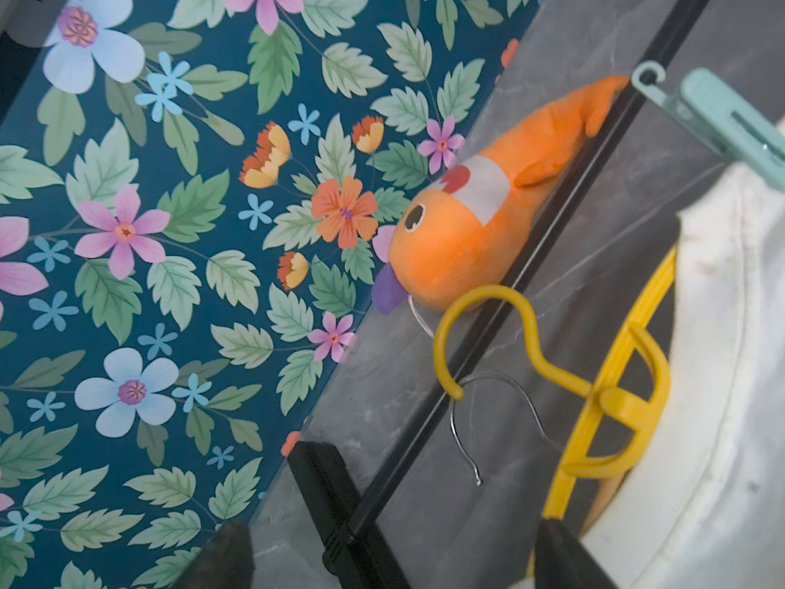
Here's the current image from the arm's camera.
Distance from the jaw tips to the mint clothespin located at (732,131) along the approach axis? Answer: 111 millimetres
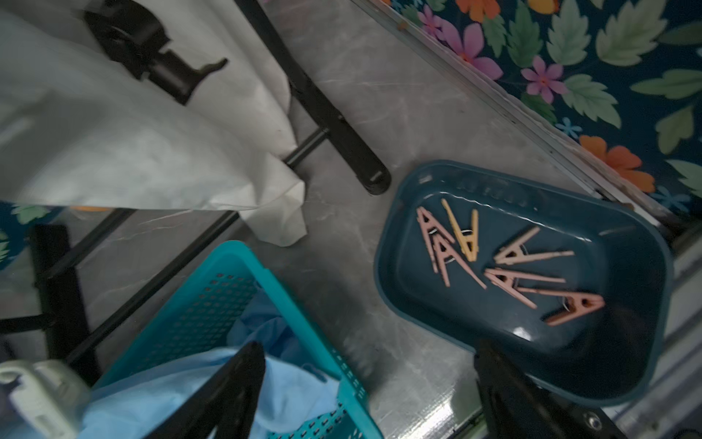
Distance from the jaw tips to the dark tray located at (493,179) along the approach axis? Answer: 200 millimetres
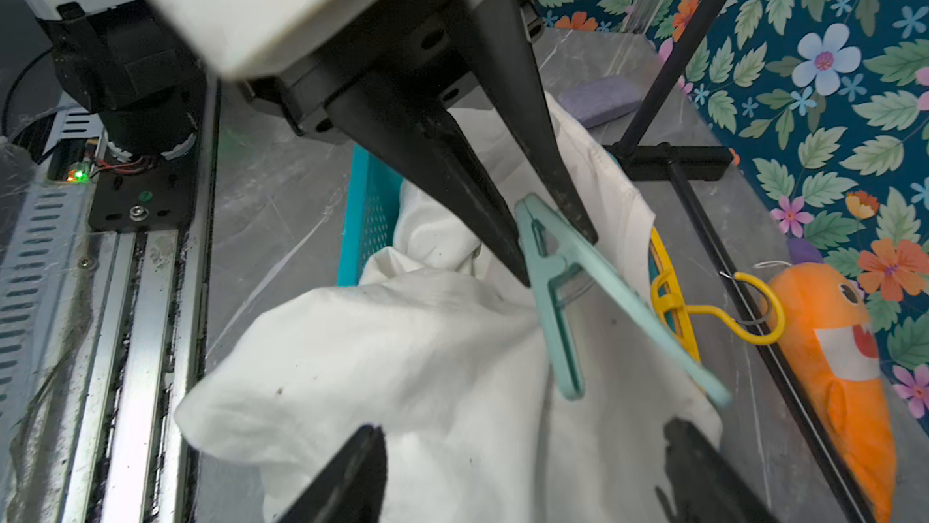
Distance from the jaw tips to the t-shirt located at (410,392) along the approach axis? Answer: 92 millimetres
